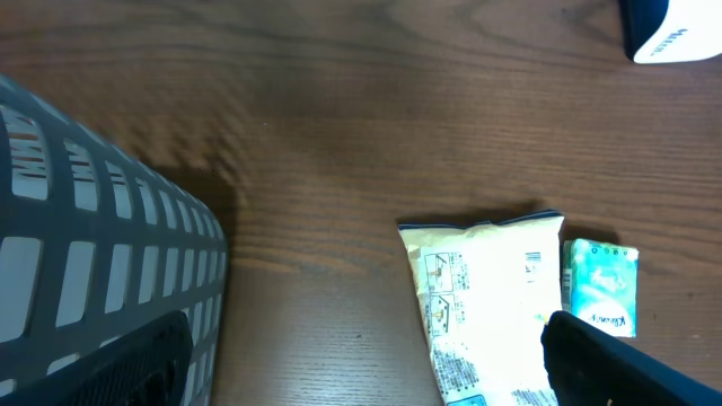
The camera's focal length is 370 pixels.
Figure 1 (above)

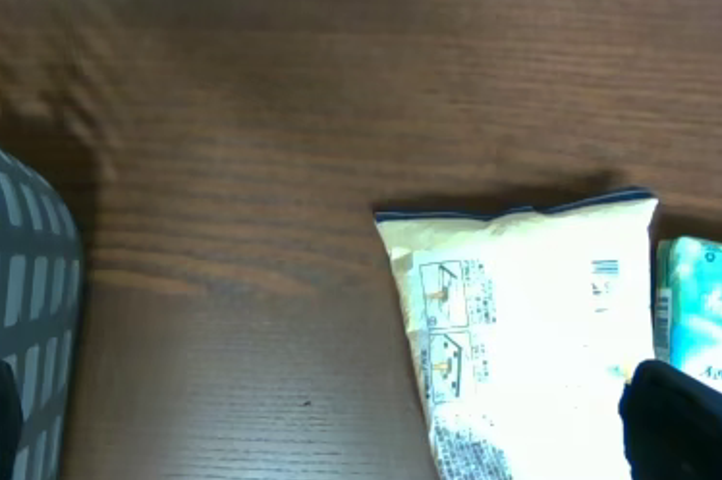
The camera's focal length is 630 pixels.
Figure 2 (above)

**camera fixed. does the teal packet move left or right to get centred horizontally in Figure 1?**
Left.

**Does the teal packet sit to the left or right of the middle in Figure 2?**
Right.

